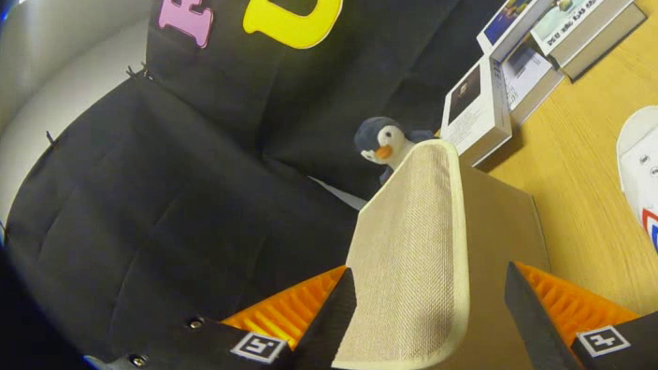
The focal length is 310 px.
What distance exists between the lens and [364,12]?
0.715 meters

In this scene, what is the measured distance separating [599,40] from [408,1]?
55.5 cm

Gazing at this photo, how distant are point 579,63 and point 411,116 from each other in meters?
0.646

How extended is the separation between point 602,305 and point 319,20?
930 millimetres

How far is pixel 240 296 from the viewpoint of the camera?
0.883 metres

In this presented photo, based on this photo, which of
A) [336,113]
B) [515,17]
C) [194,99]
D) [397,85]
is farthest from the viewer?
[194,99]

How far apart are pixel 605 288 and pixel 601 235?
2.50 inches

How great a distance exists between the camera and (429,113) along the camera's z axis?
888mm

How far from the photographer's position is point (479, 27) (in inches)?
24.73

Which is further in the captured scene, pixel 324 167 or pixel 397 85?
pixel 324 167

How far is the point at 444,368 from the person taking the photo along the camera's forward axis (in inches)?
6.14

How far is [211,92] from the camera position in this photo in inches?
44.12

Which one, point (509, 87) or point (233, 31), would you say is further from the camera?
point (233, 31)

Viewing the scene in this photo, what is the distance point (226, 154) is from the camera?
1.141 m

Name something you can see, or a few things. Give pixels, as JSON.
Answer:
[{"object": "storage box", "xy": [466, 241]}]

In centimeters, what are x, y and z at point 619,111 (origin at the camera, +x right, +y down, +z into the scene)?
(31.8, -8.9, 21.9)

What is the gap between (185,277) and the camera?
848mm

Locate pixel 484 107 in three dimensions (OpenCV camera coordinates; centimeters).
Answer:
(24.4, -14.1, 42.8)
